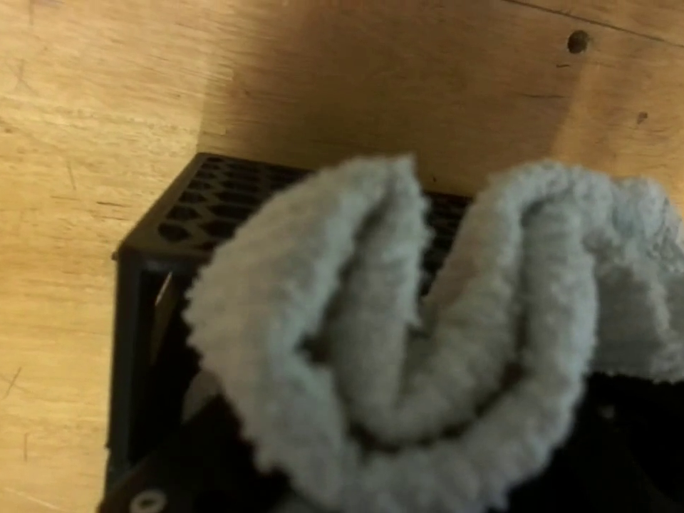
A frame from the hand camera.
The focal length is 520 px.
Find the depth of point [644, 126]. About 9.7 in from the camera.
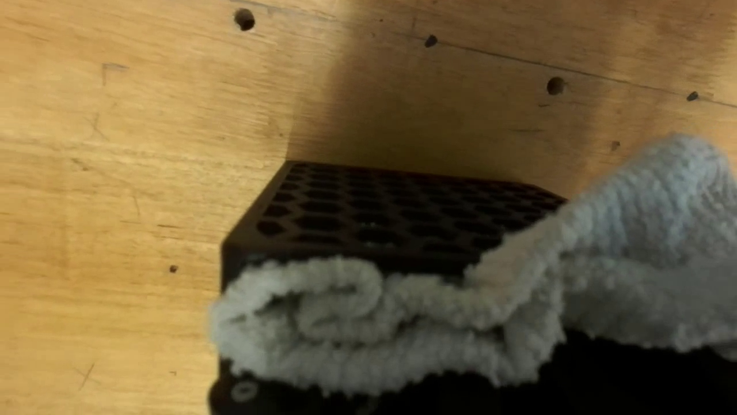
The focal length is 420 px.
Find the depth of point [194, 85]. About 8.1 in from the camera.
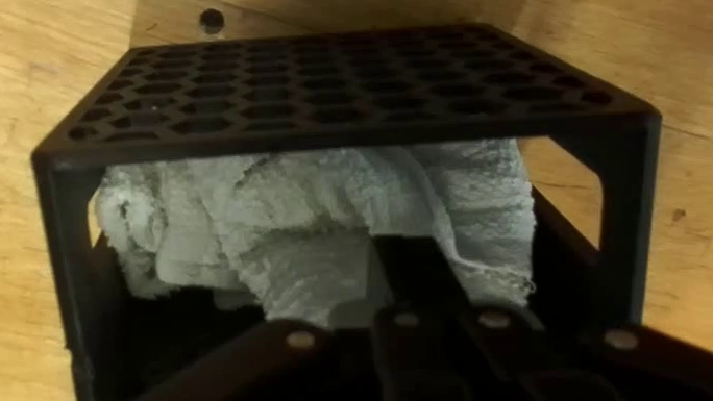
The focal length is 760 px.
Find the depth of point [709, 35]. About 11.9 in from the camera.
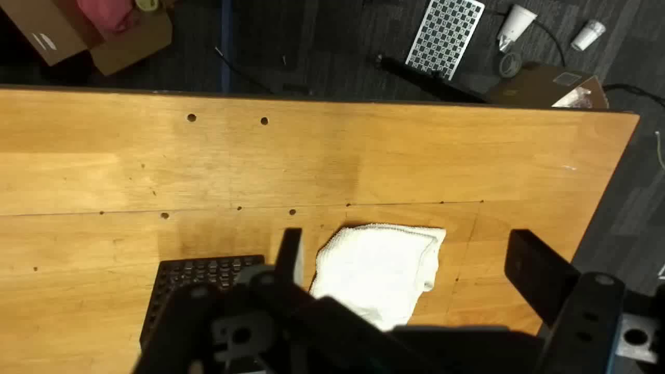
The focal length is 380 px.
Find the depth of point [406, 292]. About 24.2 in from the camera.
